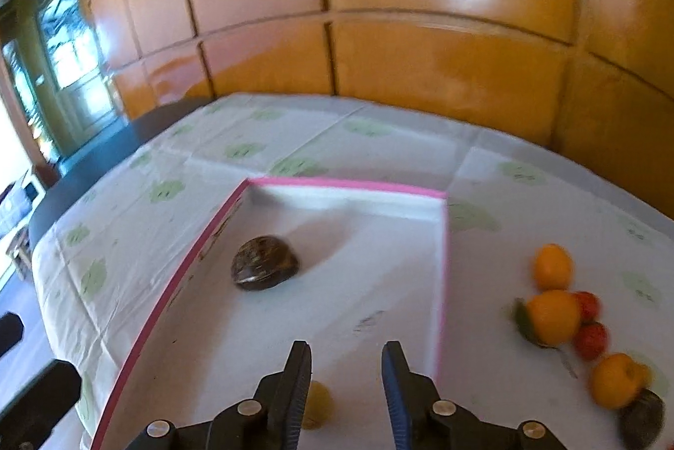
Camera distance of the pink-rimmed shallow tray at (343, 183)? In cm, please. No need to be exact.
26 cm
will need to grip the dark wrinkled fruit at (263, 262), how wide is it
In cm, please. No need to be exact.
5 cm
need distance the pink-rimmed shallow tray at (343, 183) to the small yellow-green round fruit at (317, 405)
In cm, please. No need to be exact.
19 cm
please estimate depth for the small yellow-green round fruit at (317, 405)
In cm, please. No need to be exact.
16 cm
